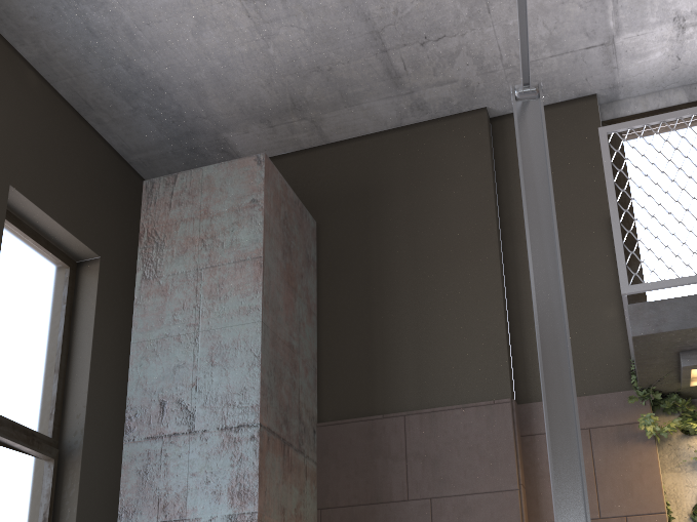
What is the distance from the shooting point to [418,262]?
18.3 feet

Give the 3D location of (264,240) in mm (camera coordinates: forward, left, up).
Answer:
(5028, 465, 107)

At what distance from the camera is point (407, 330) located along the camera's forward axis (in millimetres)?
5382

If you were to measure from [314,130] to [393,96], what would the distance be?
1.97 feet

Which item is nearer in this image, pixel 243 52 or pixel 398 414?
pixel 398 414

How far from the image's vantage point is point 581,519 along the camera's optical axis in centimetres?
159

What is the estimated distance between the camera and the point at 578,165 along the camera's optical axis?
222 inches

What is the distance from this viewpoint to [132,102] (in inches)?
229

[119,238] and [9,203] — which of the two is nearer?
[9,203]

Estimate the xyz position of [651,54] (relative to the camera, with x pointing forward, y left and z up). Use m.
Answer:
(5.55, -1.79, 1.20)

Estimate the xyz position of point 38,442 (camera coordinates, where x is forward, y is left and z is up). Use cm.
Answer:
(501, 176, -103)

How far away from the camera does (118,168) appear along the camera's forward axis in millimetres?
6236

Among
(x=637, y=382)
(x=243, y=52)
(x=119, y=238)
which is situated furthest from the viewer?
(x=119, y=238)

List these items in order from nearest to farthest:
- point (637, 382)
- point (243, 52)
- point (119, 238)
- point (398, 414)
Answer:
point (637, 382) → point (398, 414) → point (243, 52) → point (119, 238)

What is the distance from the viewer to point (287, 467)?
4.74 meters

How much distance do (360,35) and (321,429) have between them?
2.28 metres

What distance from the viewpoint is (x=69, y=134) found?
5742 mm

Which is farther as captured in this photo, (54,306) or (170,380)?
(54,306)

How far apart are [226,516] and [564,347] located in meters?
2.98

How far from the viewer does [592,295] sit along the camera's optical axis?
5.22m

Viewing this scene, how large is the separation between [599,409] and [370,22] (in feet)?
8.23

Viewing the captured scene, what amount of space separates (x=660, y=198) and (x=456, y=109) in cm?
139

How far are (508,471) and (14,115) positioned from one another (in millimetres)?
3407
